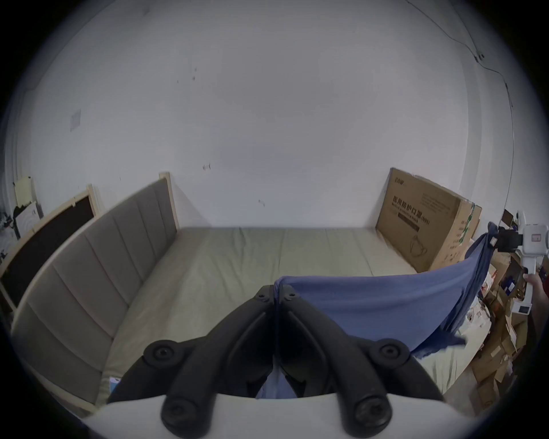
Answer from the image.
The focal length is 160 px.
Between the surface at (338, 109) and the surface at (350, 207), the more distant from the lens is the surface at (350, 207).
Seen from the camera, the surface at (324, 189) lies at a depth of 1.001 m.
Seen from the camera, the surface at (333, 96) lies at a depth of 0.731 m.
From where the picture was taken, the surface at (177, 233) is about 0.949 m away.
Taking depth into account, the surface at (324, 189) and the surface at (338, 109) are 0.516 m apart.
From the lens, the surface at (270, 245) is about 0.898 m away.
In camera coordinates, the surface at (222, 184) has a depth of 0.930 m.
